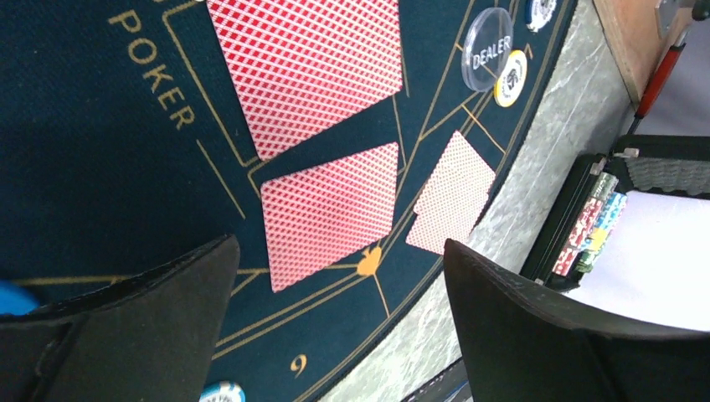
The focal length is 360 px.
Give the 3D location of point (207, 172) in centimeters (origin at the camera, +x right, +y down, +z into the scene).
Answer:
(-5.6, -1.2, 13.8)

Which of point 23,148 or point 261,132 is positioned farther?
point 261,132

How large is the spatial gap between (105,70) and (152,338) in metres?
0.078

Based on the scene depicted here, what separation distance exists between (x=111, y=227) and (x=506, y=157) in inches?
11.50

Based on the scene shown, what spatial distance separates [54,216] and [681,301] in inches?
36.53

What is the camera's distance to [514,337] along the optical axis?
83mm

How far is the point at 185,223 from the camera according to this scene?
140 millimetres

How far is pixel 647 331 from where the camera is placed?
58 mm

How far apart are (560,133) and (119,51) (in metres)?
0.424

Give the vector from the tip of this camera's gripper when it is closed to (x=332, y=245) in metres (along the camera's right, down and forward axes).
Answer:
(-0.006, 0.007, 0.055)

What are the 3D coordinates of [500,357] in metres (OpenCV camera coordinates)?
(0.037, 0.039, 0.091)

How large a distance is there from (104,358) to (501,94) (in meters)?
0.272

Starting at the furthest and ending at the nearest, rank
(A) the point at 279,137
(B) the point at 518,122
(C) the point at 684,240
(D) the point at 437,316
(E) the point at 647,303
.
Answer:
(E) the point at 647,303 > (C) the point at 684,240 > (D) the point at 437,316 > (B) the point at 518,122 > (A) the point at 279,137

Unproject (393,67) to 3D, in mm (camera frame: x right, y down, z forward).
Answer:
(20, -69, 184)

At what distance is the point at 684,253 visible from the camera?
0.666 meters

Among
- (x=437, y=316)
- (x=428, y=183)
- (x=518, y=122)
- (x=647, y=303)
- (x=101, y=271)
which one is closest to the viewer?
(x=101, y=271)

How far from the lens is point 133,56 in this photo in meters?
0.108

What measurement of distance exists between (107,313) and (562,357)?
0.287ft

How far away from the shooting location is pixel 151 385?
0.285ft

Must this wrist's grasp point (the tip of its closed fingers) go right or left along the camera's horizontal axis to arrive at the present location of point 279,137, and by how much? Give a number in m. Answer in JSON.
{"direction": "left", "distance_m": 0.026}

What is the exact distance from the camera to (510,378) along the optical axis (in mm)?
85

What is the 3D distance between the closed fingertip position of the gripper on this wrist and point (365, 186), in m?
0.062

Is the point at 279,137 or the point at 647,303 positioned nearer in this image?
the point at 279,137

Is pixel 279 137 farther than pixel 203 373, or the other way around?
pixel 279 137

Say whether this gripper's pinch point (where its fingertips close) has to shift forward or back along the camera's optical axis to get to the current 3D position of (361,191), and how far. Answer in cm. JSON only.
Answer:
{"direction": "forward", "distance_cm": 5.4}

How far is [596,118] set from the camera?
18.73 inches

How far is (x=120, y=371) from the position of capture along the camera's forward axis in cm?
7.5
